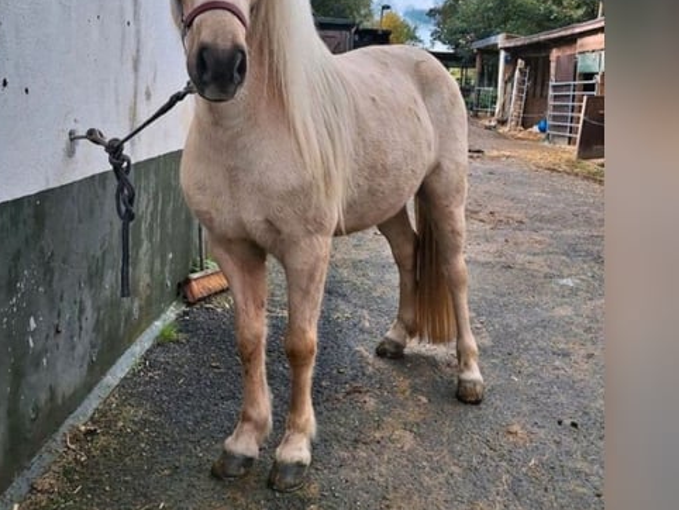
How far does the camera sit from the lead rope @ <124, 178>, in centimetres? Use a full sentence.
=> In camera coordinates, the lead rope @ <124, 178> has a depth of 149.7cm.
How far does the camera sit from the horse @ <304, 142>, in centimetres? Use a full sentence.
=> In camera coordinates, the horse @ <304, 142> has a depth of 143.2cm.
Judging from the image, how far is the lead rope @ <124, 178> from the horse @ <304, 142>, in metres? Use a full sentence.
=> The actual distance between the lead rope @ <124, 178> and the horse @ <304, 142> is close to 0.414m.
